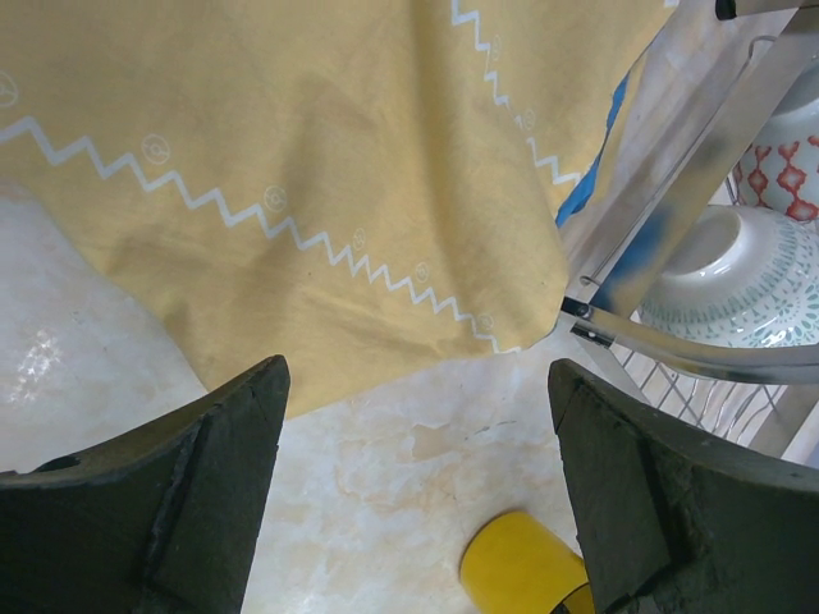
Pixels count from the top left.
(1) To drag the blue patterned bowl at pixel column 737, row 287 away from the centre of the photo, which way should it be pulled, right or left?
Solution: right
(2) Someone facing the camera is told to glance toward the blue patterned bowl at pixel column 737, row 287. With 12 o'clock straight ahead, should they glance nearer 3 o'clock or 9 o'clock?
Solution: 9 o'clock
